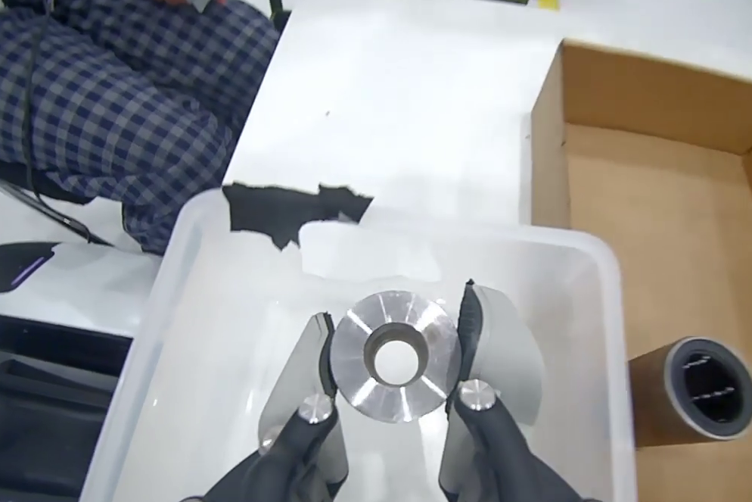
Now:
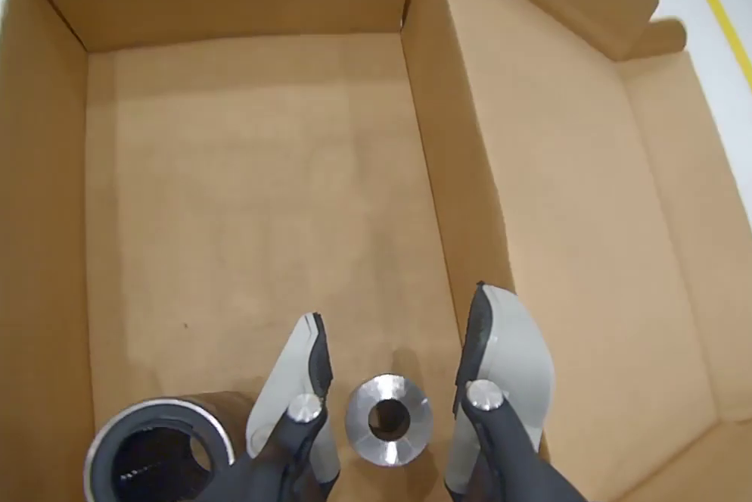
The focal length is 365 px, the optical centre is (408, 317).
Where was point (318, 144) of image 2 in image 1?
[692, 214]
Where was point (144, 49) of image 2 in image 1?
[576, 124]
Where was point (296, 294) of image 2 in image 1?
[680, 310]
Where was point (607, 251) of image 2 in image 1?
out of view
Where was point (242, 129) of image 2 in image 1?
[642, 191]
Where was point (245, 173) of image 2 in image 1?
[645, 220]
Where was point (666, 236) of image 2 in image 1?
out of view
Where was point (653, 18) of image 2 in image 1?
out of view
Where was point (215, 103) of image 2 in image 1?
[625, 170]
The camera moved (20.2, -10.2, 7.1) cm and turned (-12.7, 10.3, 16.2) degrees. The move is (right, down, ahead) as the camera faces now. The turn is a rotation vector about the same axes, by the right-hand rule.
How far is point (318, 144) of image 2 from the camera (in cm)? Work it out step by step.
Same point in image 1: (692, 214)
Lens distortion: too large to triangulate
Depth ≈ 22.3 cm
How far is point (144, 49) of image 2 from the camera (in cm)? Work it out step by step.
Same point in image 1: (576, 124)
Lens distortion: too large to triangulate
Depth ≈ 21.7 cm
